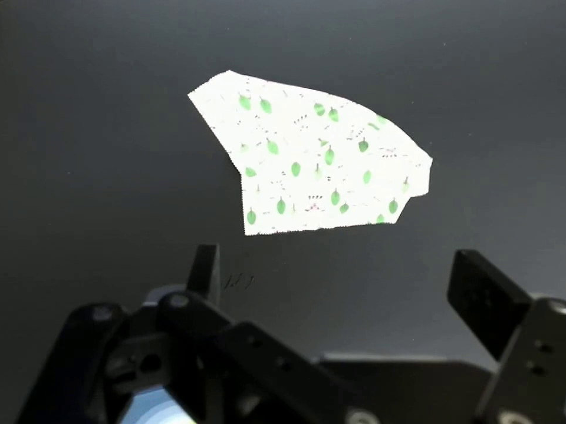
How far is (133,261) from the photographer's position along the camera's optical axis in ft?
1.786

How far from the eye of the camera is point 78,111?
46.4 cm

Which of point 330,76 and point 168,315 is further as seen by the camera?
point 330,76

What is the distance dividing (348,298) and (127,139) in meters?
0.364

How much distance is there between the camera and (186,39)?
0.455 meters

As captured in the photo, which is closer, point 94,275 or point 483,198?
point 94,275

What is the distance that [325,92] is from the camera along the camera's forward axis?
0.500 metres

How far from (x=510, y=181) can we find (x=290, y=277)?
314 mm

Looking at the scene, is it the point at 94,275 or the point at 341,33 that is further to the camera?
the point at 94,275

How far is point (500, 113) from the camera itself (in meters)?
0.545

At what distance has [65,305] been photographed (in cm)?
55.3

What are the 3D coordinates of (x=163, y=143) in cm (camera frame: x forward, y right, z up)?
(49.2, -13.9, 7.9)

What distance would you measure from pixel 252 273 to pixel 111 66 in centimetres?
30.4

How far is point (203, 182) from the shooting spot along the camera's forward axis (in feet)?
1.699

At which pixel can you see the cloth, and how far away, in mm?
(312, 153), 521 mm

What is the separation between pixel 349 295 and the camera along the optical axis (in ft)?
2.024

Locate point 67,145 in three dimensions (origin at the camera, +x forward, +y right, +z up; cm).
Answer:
(47.5, -24.4, 7.6)

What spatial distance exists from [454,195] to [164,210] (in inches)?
14.69
